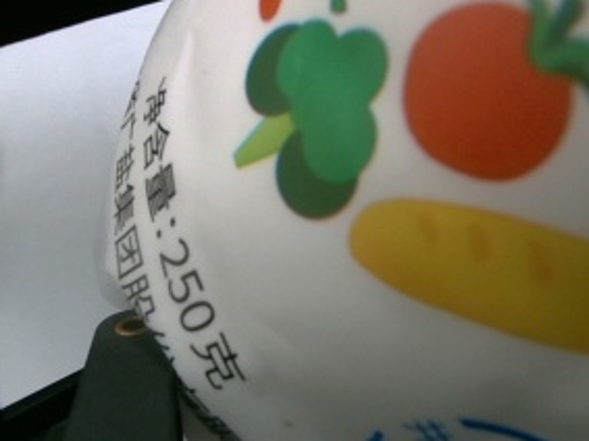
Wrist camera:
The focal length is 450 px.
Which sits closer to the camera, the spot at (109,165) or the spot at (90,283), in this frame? The spot at (90,283) is closer to the camera.
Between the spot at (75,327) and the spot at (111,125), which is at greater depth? The spot at (111,125).
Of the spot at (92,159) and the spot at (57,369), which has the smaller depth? Looks like the spot at (57,369).
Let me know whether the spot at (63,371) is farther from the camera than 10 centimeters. yes
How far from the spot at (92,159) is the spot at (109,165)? Around 1.3 centimeters, point to point.
